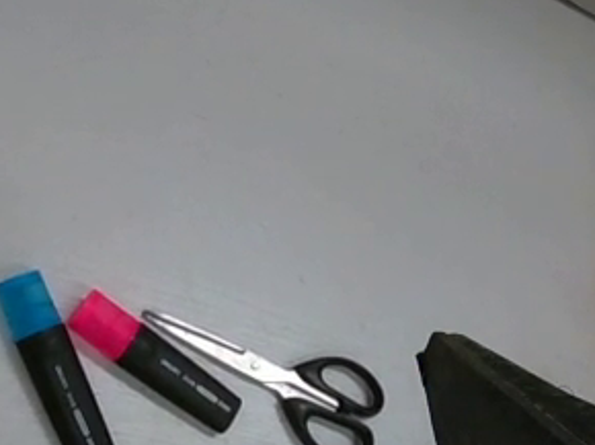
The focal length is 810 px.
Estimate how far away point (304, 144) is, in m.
0.543
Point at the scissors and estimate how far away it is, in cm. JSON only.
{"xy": [306, 398], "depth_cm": 47.1}
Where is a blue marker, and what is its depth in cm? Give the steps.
Location: (29, 310)
Edges: (31, 380), (78, 360)
Size in pixels = sqrt((78 - 31)^2 + (380 - 360)^2) = 51 px
True size: about 2.5 cm
Distance from the camera = focal length * true size / size in pixels = 810 * 2.5 / 51 = 39.7 cm
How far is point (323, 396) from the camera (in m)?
0.476
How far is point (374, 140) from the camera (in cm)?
57.1
